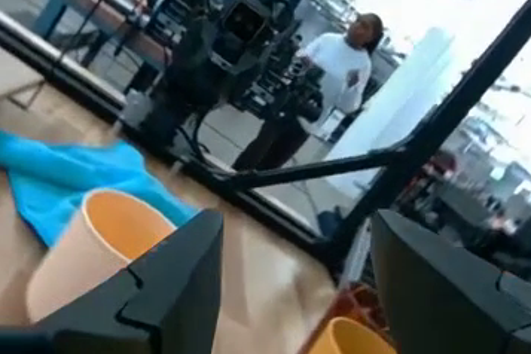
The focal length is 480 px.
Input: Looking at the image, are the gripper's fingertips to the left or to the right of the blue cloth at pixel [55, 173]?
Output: Right
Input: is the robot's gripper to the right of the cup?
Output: Yes
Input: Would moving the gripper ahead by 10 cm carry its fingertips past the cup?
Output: No
